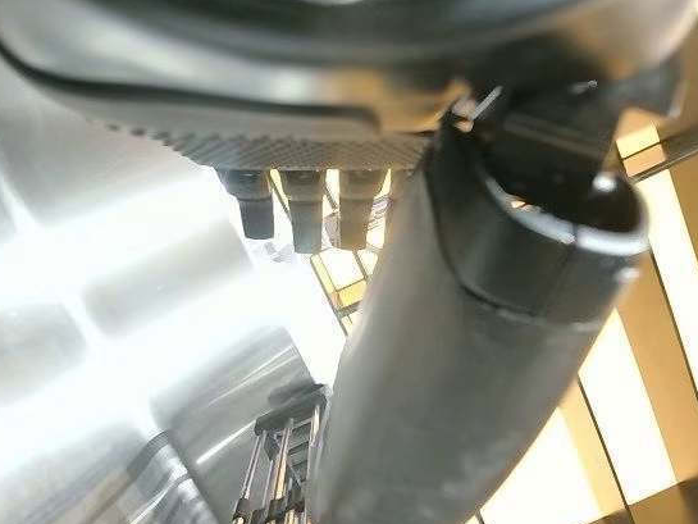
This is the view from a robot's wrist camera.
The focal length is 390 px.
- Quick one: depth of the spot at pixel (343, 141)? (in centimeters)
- around 7.2 cm
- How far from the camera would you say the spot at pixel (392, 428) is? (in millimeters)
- around 63 mm
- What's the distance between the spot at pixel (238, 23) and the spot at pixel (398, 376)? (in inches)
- around 2.0 in
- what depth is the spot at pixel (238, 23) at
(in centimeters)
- around 4.7 cm
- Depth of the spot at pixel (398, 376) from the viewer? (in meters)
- around 0.061 m
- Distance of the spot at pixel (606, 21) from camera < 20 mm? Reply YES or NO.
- NO
